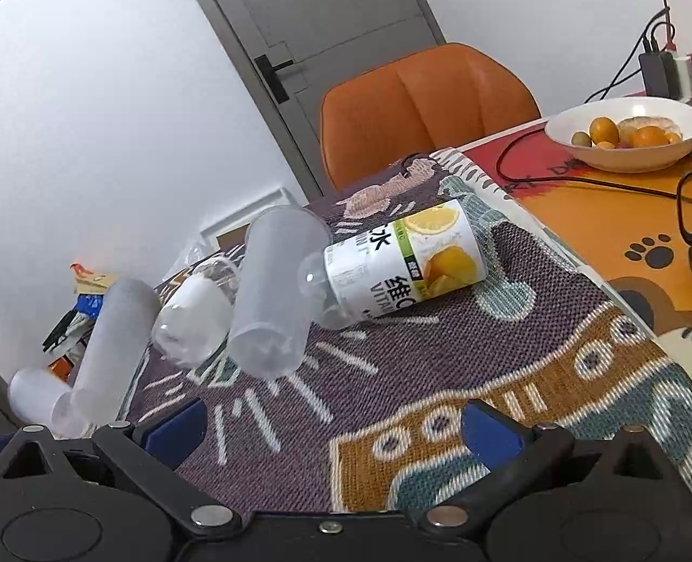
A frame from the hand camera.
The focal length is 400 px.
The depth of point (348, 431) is 0.221 meters.
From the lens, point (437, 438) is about 0.186 meters away.
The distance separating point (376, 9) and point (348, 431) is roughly 1.738 meters.
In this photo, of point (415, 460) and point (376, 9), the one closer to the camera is point (415, 460).
